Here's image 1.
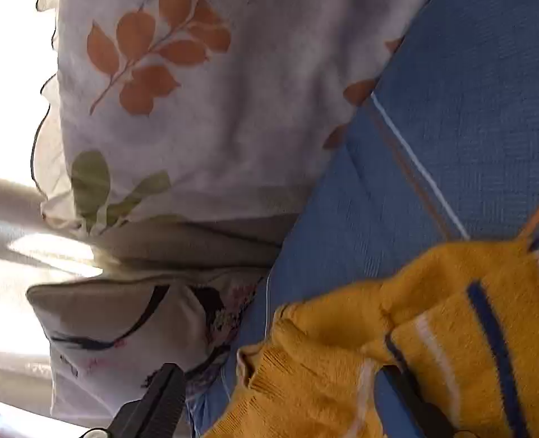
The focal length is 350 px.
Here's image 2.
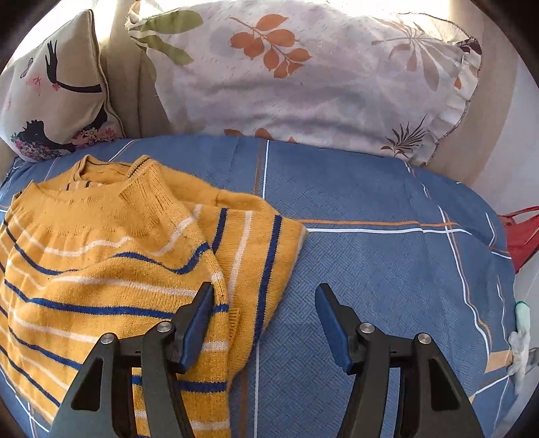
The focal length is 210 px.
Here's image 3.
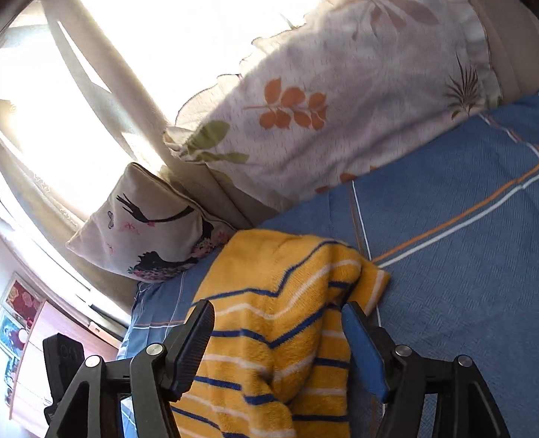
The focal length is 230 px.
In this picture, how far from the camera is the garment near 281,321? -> approximately 157 millimetres
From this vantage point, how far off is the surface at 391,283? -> approximately 171 millimetres
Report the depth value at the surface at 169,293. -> approximately 476 millimetres
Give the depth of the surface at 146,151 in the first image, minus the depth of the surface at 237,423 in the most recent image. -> 104 millimetres
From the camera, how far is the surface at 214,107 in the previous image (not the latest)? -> approximately 230 millimetres
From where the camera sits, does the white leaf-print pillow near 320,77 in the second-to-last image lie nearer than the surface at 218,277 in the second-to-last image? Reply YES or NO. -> NO
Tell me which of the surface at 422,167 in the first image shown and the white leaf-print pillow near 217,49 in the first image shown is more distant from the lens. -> the white leaf-print pillow near 217,49 in the first image shown
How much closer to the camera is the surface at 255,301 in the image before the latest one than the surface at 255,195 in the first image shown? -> 168 millimetres
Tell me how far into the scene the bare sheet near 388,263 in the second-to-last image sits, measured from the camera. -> approximately 161 millimetres
